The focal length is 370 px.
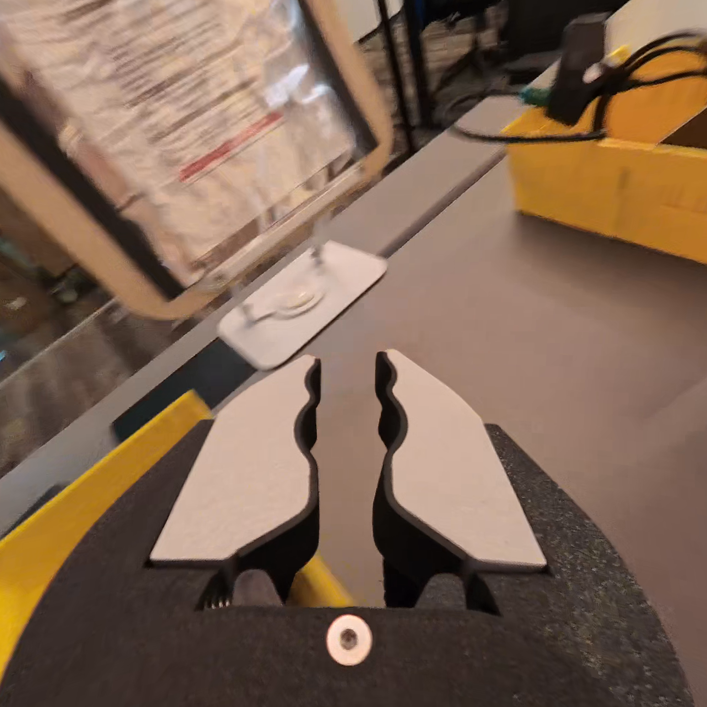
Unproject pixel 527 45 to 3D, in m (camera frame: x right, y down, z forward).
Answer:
(0.515, -0.902, 1.169)

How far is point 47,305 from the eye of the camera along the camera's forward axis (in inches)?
104.36

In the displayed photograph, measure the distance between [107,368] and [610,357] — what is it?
7.403 ft

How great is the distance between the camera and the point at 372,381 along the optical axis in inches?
15.49

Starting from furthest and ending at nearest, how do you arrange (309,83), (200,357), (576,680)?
(200,357) > (309,83) > (576,680)

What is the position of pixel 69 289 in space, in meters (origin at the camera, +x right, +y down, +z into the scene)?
(-2.004, -0.427, 2.642)

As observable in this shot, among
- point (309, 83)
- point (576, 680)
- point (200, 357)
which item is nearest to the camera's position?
point (576, 680)

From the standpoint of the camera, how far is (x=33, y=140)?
28.6cm

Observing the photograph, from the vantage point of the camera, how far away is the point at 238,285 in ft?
1.433

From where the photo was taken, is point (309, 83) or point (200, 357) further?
point (200, 357)

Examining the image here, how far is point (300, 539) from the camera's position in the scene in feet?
0.223

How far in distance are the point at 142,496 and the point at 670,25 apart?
3.845 ft

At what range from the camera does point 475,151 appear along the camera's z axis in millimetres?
654

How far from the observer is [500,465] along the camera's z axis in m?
0.080

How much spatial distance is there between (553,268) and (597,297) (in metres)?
0.064

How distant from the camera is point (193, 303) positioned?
354mm

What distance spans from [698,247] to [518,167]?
0.644 ft

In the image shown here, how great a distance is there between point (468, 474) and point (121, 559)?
67 mm

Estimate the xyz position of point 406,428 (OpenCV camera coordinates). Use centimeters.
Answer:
(1.3, 1.9, 9.1)

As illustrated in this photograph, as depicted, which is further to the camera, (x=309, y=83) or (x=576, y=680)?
(x=309, y=83)

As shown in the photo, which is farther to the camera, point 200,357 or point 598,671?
point 200,357

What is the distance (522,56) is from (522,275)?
3.740 ft

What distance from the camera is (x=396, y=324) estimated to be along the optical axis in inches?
17.31
